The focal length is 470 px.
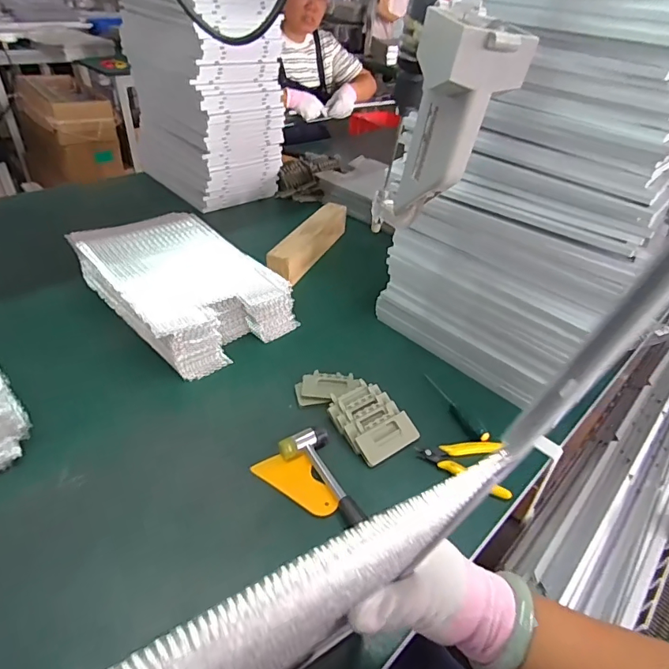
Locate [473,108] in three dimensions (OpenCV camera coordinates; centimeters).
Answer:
(10.0, -16.2, 32.3)

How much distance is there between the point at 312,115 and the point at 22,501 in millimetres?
1392

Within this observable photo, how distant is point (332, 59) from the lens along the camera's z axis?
1.68 m

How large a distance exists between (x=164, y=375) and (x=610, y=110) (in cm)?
64.2

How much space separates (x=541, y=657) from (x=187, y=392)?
505mm

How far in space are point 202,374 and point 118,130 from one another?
202.7 cm

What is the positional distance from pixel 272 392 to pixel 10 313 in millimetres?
434

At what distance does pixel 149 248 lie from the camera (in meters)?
0.81

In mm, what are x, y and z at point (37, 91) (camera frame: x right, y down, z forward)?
(-1369, -1127, 2203)

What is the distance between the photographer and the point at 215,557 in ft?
1.67

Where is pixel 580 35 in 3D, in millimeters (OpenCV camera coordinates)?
(256, -310, 460)

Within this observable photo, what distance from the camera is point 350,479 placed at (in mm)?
560

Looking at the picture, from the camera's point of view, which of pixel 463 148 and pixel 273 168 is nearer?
pixel 463 148

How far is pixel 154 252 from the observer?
80.0 centimetres

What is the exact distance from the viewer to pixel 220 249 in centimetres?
83.1

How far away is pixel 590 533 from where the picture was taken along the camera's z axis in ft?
2.36

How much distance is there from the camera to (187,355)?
2.194 feet

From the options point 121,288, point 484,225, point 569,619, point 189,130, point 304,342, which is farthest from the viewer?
point 189,130

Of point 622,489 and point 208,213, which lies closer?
point 622,489

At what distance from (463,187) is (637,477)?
1.811 ft

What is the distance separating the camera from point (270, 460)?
582 millimetres

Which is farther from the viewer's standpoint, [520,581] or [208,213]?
[208,213]

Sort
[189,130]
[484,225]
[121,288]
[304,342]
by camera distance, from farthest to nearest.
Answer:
[189,130]
[304,342]
[121,288]
[484,225]
